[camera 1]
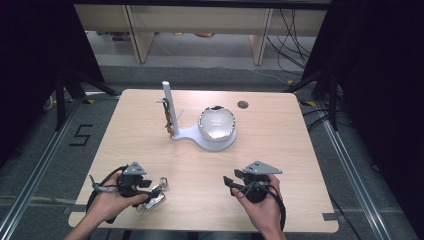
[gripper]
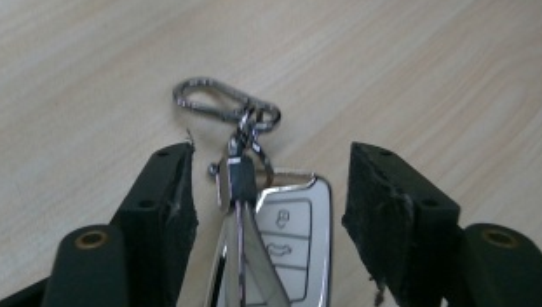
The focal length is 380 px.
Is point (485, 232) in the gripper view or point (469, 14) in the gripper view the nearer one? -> point (485, 232) in the gripper view
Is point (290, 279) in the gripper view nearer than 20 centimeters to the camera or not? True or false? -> true
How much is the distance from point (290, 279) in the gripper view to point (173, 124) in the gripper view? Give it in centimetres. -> 7.4 centimeters
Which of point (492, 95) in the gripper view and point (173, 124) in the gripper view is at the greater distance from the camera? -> point (492, 95) in the gripper view
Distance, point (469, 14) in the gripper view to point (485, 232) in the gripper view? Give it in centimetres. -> 17.0 centimeters
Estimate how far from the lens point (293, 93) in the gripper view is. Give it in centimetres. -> 16.6 centimeters
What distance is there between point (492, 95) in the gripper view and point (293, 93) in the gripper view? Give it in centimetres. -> 9.9 centimeters
